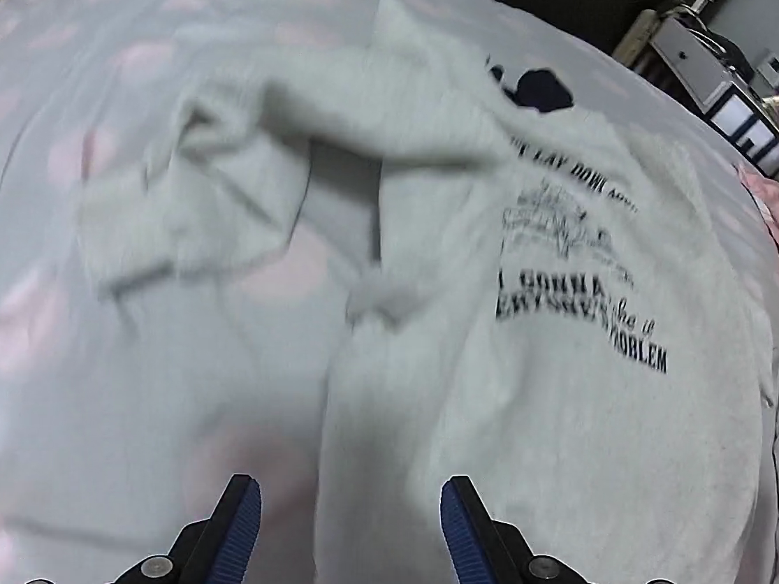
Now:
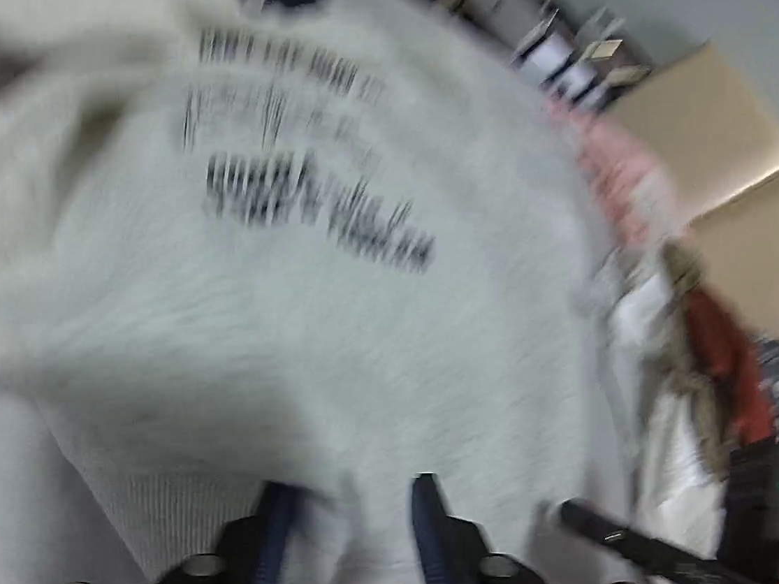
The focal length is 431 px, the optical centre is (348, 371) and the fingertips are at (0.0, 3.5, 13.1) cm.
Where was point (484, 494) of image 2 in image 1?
[678, 559]
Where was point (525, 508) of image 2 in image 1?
[701, 572]
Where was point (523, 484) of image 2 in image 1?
[705, 554]
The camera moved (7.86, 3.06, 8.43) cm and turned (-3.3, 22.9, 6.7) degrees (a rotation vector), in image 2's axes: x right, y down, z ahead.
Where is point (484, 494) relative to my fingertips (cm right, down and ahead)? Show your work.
Same point in image 1: (678, 559)
Lens distortion: too large to triangulate
Depth ≈ 26.2 cm
Right of the camera ≈ 8.8 cm
Down from the camera ≈ 8.0 cm
From the fingertips = (right, down, depth) − fingertips = (8.8, 8.0, 26.2) − (0.0, 3.5, 13.1) = (8.8, 4.5, 13.1) cm
Between the fingers? no
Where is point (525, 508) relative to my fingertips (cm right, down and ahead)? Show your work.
Same point in image 1: (701, 572)
Lens distortion: too large to triangulate
Depth ≈ 28.1 cm
Right of the camera ≈ 12.8 cm
Down from the camera ≈ 9.9 cm
From the fingertips = (right, down, depth) − fingertips = (12.8, 9.9, 28.1) − (0.0, 3.5, 13.1) = (12.8, 6.4, 15.0) cm
Between the fingers? no
